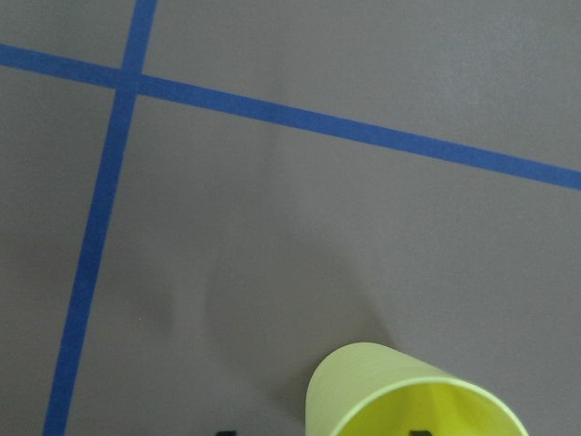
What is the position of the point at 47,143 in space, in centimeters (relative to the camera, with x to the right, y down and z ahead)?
(-11.5, -3.5, 20.5)

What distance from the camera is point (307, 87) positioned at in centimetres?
21.7

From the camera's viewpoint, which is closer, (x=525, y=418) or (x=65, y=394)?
(x=65, y=394)

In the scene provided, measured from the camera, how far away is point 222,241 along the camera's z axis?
211mm

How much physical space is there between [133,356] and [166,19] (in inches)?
6.46

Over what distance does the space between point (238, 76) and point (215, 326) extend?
0.405ft

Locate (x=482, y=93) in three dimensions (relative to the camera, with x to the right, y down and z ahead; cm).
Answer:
(10.1, -6.5, 22.5)

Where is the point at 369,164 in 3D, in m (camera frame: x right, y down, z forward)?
(0.040, -0.027, 0.219)

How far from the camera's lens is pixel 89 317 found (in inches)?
8.04

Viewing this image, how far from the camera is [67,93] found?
0.206m

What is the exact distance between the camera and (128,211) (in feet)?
0.680

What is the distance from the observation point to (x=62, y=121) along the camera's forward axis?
0.674 ft

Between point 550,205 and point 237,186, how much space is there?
0.542ft

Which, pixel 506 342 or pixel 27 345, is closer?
pixel 27 345

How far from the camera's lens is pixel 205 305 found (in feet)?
0.687

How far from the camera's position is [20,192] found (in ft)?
0.666

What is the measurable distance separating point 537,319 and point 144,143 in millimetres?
220

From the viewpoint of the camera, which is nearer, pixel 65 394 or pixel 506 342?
pixel 65 394

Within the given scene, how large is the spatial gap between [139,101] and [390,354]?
0.167m

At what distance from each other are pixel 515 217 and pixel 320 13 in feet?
0.479

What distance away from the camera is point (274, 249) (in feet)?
0.699
